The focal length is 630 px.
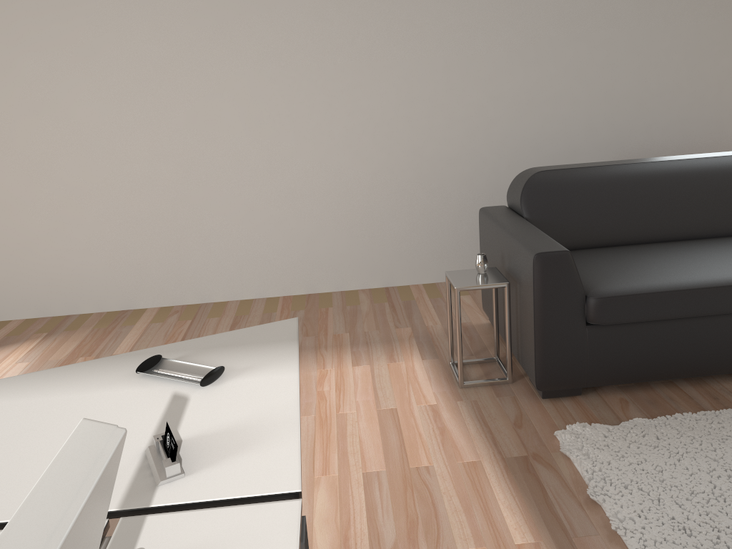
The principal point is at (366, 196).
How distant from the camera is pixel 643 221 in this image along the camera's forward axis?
10.1ft

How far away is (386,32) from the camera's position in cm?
385

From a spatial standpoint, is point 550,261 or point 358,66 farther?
point 358,66

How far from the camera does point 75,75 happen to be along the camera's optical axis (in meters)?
3.79

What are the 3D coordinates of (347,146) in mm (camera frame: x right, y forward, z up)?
(-120, 3969, 319)

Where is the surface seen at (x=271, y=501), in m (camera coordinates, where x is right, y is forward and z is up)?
(-0.16, 1.08, -0.52)

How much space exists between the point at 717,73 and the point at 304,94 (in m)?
2.64

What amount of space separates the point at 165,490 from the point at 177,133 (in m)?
3.04

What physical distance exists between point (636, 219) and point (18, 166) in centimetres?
356

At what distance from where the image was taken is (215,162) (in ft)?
12.9

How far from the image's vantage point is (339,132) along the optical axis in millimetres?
3951

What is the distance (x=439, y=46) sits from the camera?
389cm

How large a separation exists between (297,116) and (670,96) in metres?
2.39

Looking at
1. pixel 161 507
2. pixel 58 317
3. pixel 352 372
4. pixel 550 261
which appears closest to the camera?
pixel 161 507

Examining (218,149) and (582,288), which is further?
(218,149)

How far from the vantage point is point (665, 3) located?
393cm

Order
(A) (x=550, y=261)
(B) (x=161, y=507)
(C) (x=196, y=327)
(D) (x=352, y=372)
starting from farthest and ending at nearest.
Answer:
1. (C) (x=196, y=327)
2. (D) (x=352, y=372)
3. (A) (x=550, y=261)
4. (B) (x=161, y=507)

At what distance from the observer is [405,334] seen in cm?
339

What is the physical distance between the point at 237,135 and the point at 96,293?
4.52ft

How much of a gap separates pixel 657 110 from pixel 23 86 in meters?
3.94

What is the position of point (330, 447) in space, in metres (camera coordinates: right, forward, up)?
(-0.13, 2.40, -0.96)

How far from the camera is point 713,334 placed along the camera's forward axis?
258cm

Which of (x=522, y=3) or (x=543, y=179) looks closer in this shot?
(x=543, y=179)
